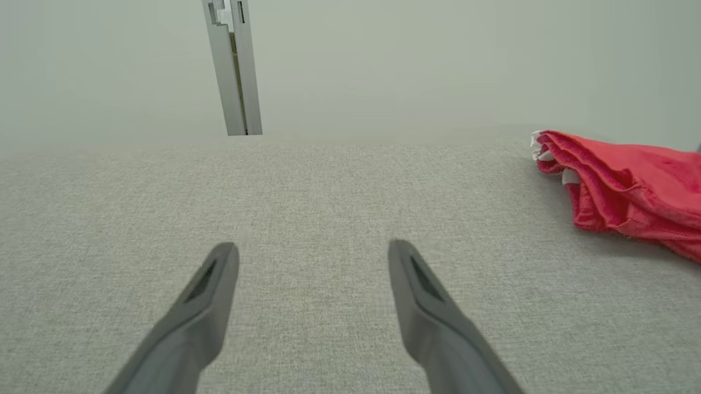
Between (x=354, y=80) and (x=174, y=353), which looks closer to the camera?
(x=174, y=353)

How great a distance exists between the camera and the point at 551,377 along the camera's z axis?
19.9 cm

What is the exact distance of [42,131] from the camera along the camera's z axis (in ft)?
2.470

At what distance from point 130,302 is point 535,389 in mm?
237

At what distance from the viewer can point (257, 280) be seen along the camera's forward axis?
24.1cm

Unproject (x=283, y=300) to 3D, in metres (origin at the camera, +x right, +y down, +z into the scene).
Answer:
(-0.042, 0.065, 0.228)

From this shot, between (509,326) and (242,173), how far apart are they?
263mm

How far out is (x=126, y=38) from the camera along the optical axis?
2.227 ft

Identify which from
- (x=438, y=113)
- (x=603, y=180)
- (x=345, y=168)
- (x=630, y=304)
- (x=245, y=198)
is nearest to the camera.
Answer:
(x=630, y=304)

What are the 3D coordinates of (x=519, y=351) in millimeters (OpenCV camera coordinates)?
(91, 84, 210)

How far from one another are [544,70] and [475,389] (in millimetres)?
831

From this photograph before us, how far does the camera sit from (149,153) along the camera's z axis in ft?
1.372

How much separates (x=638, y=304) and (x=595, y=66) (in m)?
0.677

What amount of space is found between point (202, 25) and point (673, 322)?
2.480ft

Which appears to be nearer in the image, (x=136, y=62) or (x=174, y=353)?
(x=174, y=353)

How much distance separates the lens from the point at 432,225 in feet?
0.981

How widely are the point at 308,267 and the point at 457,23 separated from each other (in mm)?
628

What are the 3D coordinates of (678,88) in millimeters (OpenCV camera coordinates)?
(629, -208, 801)

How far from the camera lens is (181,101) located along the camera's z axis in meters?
0.747

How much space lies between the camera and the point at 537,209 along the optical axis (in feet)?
1.072

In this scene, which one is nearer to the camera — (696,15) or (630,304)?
(630,304)

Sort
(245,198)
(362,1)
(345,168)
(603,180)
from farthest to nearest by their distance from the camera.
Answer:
(362,1) → (345,168) → (245,198) → (603,180)

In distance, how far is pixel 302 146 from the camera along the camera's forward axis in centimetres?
43.2
